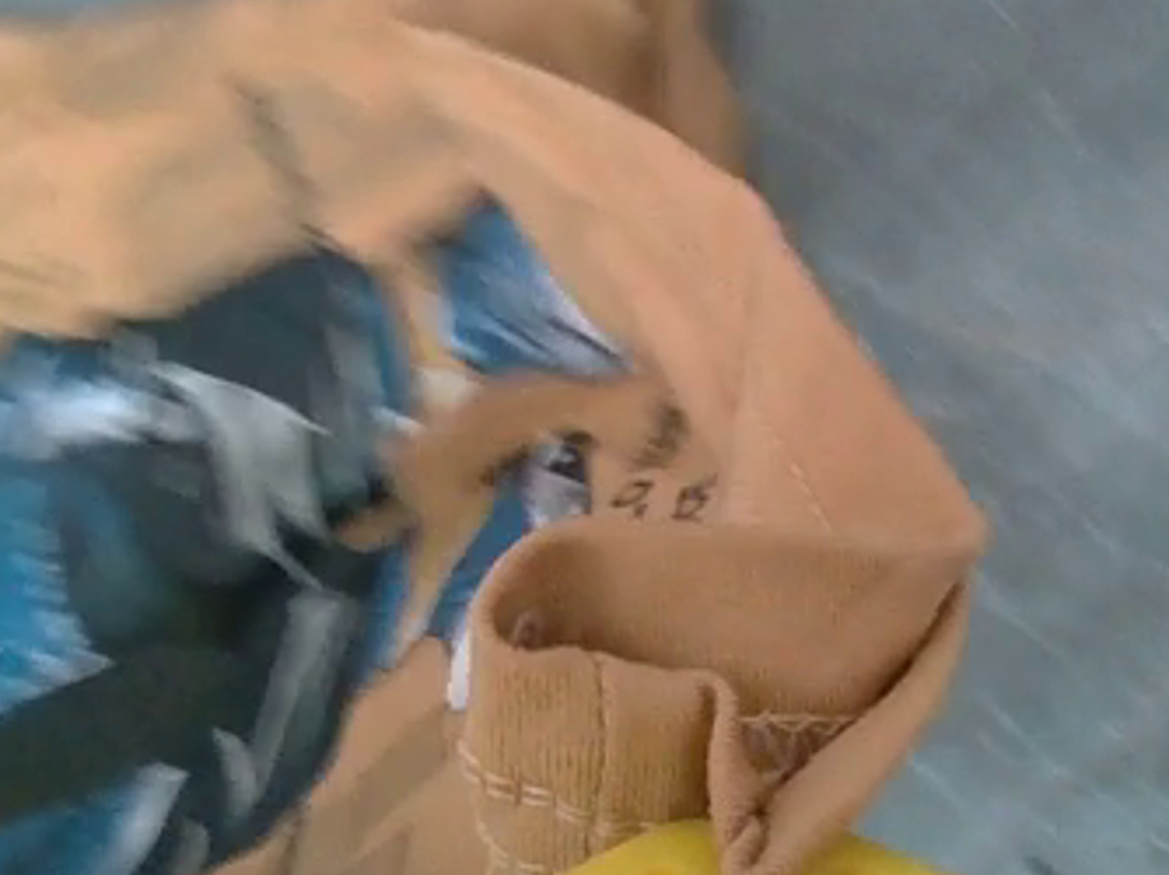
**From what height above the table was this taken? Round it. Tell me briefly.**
The lens's height over the table is 0.27 m.

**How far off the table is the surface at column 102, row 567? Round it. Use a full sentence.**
The surface at column 102, row 567 is 0.02 m above the table.

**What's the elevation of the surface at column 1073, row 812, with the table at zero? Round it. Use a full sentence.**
Measured up from the table, the surface at column 1073, row 812 is at 0.00 m.

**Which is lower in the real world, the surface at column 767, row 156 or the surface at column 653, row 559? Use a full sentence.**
The one that's lower is the surface at column 767, row 156.

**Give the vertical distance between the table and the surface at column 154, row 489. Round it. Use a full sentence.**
Measured up from the table, the surface at column 154, row 489 is at 0.02 m.

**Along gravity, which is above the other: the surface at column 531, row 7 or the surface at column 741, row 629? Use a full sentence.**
The one that's higher is the surface at column 741, row 629.

